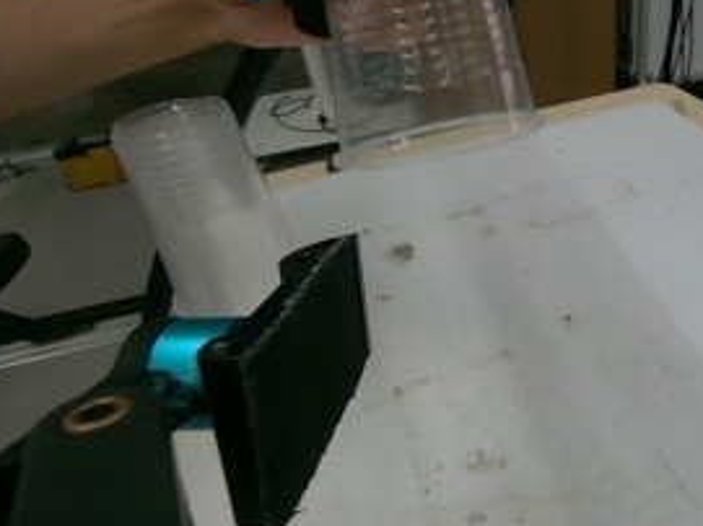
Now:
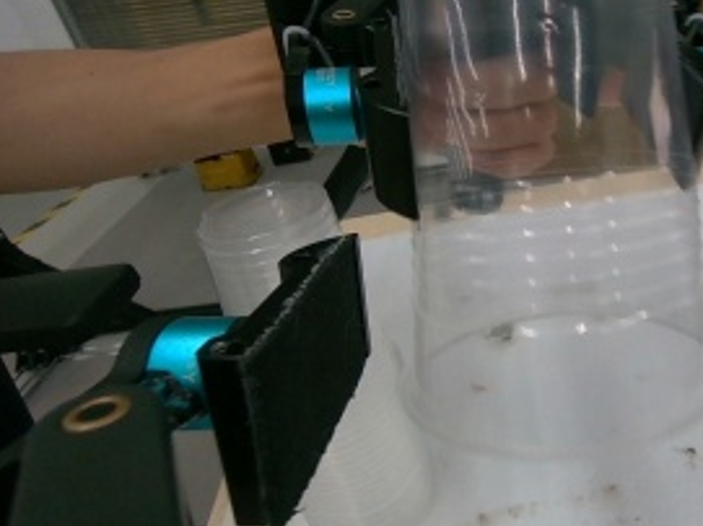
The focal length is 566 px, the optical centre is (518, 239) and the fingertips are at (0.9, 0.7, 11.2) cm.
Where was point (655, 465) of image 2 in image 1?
[539, 331]
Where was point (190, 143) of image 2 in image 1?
[89, 66]
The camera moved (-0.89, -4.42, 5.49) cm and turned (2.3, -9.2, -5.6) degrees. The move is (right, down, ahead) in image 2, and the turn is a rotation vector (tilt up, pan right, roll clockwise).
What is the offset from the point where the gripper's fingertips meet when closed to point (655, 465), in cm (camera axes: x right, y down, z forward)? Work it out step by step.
Match in image 1: (539, 331)
Lens distortion: small
Corrected for the turn = (539, 331) rotated by (-2.3, 9.2, 5.6) degrees = (621, 363)
Shift in y = 363 − 465 = -102 px
Pixels from centre = 363 − 239 = 124 px
Depth = (focal length × move down − pixels from centre × move ahead) ÷ shift = (566 × (-4.42) − 124 × 5.49) ÷ (-102) = (-2501.72 − 680.76) ÷ (-102) = -3182.48 ÷ (-102) = 31.2 cm
Right of the camera = (x − centre x) × depth ÷ focal length = (655 − 518) × 31.2 ÷ 566 = 7.6 cm
Down from the camera = (y − centre y) × depth ÷ focal length = (465 − 239) × 31.2 ÷ 566 = 12.5 cm
From the fingertips = (right, down, depth) − fingertips = (7.6, 12.5, 31.2) − (0.9, 0.7, 11.2) = (6.7, 11.8, 20.0) cm
Between the fingers? no
